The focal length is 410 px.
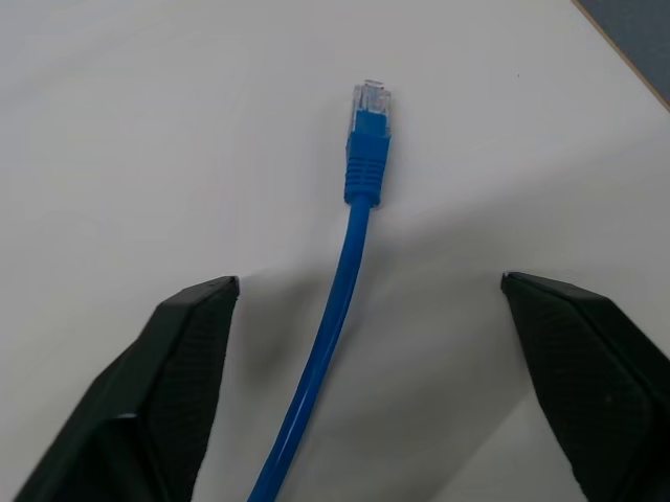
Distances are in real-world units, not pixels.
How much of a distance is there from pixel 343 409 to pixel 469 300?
40mm

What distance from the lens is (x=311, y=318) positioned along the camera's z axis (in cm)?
10.3

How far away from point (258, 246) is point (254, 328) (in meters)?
0.02

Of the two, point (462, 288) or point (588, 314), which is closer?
point (588, 314)

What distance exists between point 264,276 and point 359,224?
0.093ft

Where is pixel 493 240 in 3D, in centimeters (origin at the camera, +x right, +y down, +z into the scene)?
(4.2, -0.3, 10.5)

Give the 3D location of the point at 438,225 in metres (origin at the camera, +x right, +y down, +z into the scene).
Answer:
(0.029, -0.007, 0.107)

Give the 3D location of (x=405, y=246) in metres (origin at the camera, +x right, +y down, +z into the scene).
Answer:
(0.020, -0.001, 0.106)

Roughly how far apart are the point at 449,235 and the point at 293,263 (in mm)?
41

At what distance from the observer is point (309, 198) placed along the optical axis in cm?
11.2

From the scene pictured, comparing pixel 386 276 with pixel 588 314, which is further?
pixel 386 276

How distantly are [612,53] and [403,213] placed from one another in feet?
0.27

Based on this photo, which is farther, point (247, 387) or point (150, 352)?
point (247, 387)

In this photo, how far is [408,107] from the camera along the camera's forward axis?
11.8cm

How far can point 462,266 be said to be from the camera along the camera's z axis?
104mm

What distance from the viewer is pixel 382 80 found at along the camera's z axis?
0.395 feet

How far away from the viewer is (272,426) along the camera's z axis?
0.311 ft

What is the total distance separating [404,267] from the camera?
0.10 meters

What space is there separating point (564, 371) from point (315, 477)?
56mm

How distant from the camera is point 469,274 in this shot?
0.10m

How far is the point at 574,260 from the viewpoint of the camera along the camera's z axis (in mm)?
102
